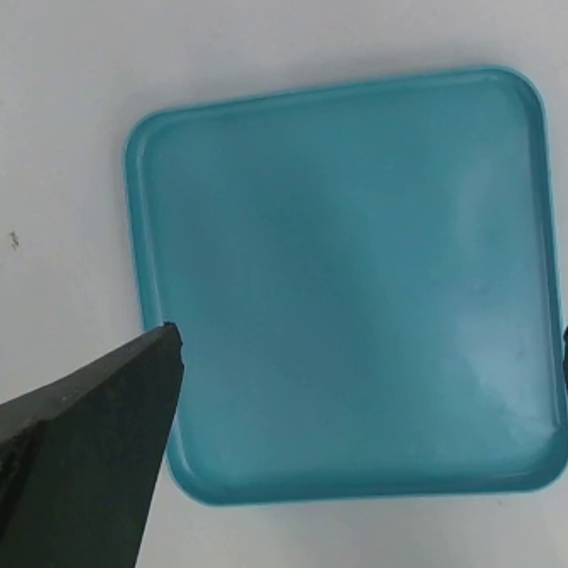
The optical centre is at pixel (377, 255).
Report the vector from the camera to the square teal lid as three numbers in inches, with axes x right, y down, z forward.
(-0.6, -0.2, 11.6)

